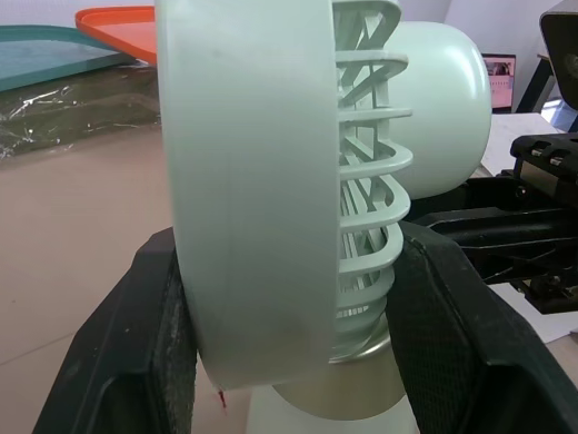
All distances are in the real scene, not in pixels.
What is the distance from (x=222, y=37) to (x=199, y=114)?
11 mm

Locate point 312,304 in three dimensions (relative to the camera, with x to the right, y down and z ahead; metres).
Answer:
(0.004, 0.013, 0.069)

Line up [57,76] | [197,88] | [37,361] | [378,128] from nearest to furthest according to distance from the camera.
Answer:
[197,88] → [378,128] → [37,361] → [57,76]

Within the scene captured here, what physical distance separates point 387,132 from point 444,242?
23 millimetres

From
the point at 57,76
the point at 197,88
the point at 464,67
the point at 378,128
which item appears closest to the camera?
the point at 197,88

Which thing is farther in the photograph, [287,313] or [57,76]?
[57,76]

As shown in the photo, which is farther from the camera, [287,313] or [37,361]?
[37,361]

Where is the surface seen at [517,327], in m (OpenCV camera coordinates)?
(0.033, 0.016, 0.064)

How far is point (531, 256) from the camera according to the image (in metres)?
0.133

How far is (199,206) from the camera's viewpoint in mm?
62

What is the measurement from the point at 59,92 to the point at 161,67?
0.388 m

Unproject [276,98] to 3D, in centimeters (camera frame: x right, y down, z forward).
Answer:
(-0.2, -1.6, 6.0)

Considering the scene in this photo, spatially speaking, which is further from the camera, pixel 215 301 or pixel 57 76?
pixel 57 76

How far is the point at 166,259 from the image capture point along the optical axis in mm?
73

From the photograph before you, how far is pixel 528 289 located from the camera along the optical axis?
0.156 meters

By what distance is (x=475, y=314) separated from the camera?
0.213 feet

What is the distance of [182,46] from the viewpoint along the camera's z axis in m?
0.059

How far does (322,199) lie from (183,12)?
3.3 centimetres

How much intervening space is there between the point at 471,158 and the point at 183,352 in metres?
0.099

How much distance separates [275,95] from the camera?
0.060m

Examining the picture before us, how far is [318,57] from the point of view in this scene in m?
0.061

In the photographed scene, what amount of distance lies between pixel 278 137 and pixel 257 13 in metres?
0.018

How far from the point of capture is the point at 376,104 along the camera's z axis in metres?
0.081
